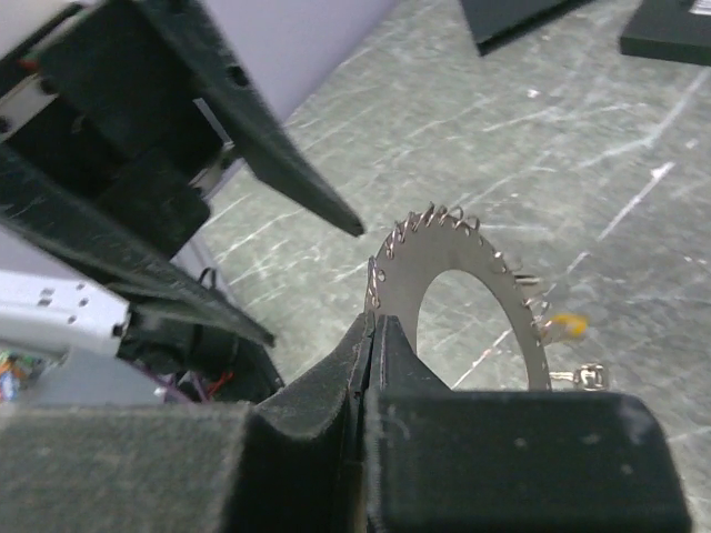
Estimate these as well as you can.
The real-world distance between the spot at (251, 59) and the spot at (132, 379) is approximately 18.8 in.
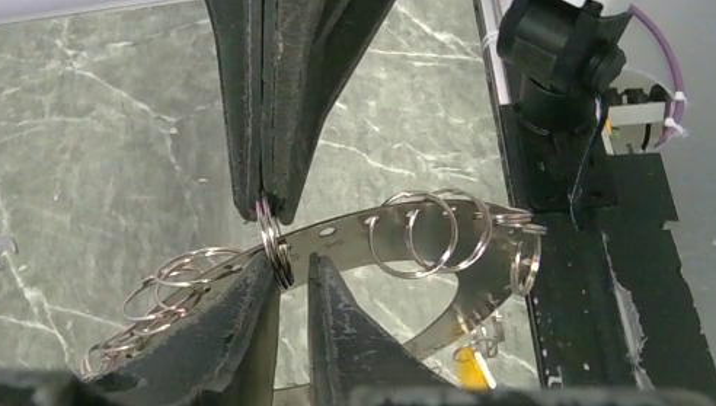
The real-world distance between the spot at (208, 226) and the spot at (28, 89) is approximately 12.2 in.
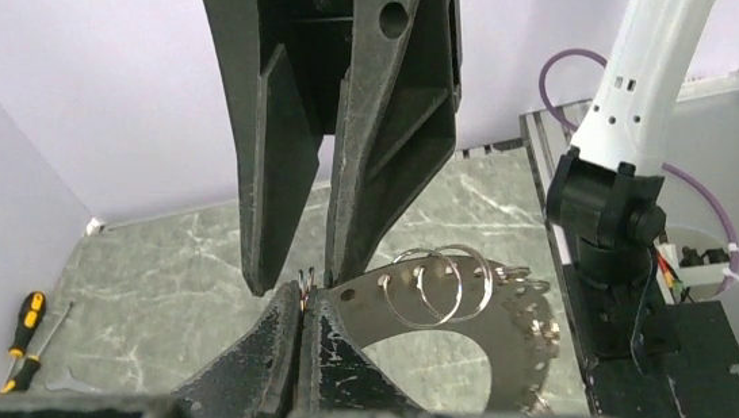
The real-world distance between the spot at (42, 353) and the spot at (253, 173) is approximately 28.7 in.
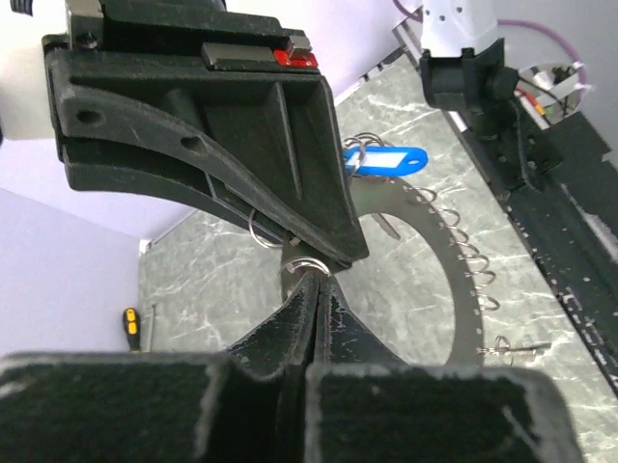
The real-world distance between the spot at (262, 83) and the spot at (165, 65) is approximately 1.4 in.
